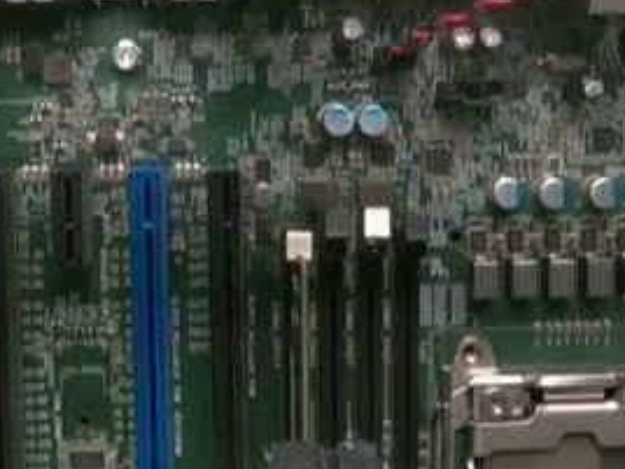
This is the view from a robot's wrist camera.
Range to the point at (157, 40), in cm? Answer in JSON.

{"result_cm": 24.2}

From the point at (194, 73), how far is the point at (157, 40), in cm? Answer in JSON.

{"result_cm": 1.3}

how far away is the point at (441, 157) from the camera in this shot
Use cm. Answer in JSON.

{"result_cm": 25.2}

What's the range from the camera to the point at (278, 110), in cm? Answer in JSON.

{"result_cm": 24.7}

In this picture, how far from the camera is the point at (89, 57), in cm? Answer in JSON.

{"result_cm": 24.1}

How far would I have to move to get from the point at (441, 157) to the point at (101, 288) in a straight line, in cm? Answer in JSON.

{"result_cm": 9.9}

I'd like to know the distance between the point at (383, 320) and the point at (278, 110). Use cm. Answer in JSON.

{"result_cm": 6.4}

